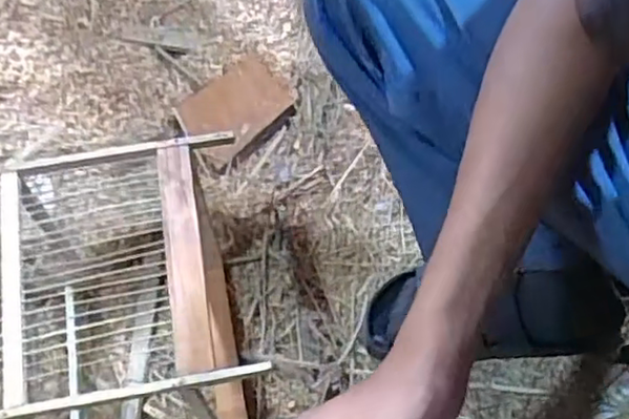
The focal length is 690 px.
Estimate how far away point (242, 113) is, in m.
0.820
